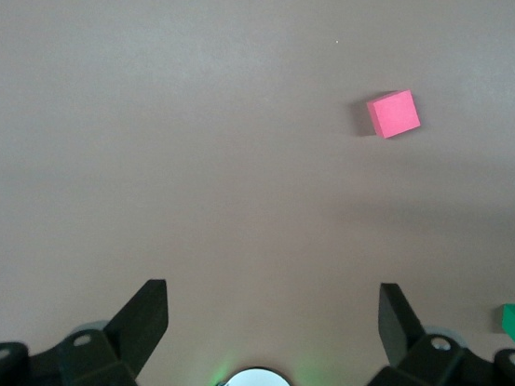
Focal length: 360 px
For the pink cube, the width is 6.6 centimetres.
